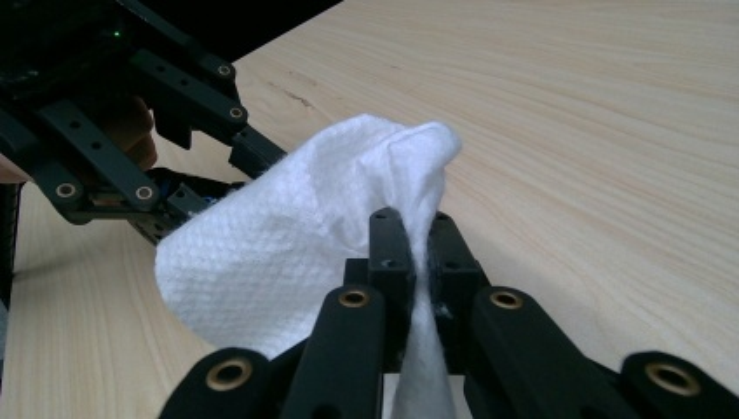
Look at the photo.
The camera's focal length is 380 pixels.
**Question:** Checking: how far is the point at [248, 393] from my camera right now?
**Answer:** 5.0 centimeters.

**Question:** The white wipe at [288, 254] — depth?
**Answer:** 10.8 centimeters.

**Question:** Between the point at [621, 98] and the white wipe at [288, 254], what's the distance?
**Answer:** 23.0 centimeters.

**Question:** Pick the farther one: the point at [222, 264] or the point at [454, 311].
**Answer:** The point at [222, 264].

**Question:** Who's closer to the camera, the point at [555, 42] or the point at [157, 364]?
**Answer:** The point at [157, 364].

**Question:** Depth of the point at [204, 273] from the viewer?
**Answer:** 10.3 centimeters.

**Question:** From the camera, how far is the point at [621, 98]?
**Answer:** 23.1 centimeters.

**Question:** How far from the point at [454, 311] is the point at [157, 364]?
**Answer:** 18.0 centimeters.

